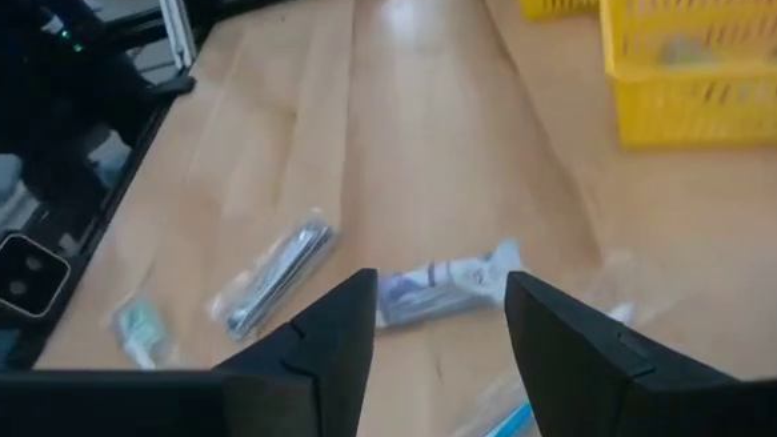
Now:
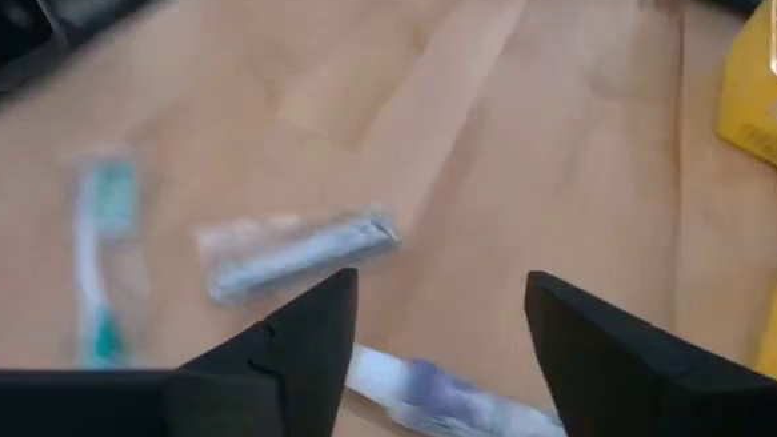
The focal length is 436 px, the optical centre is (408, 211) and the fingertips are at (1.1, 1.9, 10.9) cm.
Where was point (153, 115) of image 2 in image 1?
[149, 260]
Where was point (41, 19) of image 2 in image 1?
[57, 262]
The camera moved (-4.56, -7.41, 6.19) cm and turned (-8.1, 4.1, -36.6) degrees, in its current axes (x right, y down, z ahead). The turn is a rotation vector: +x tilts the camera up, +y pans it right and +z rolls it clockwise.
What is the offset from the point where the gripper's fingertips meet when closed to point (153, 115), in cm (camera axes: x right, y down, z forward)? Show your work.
In image 1: (149, 260)
Lens distortion: small
Without the rotation = (149, 260) rotated by (8.1, -4.1, 36.6) degrees = (144, 18)
Shift in y = 18 - 115 = -97 px
Pixels from centre = 18 - 211 = -193 px
Depth = (focal length * move down - pixels from centre * move ahead) / shift = (436 * (-7.41) - (-193) * 6.19) / (-97) = (-3230.76 - (-1194.67)) / (-97) = -2036.09 / (-97) = 21.0 cm
Right of the camera = (x - centre x) * depth / focal length = (153 - 408) * 21.0 / 436 = -12.3 cm
Down from the camera = (y - centre y) * depth / focal length = (115 - 211) * 21.0 / 436 = -4.6 cm
Offset = (right, down, depth) - fingertips = (-12.3, -4.6, 21.0) - (1.1, 1.9, 10.9) = (-13.4, -6.5, 10.1) cm
Between the fingers? no
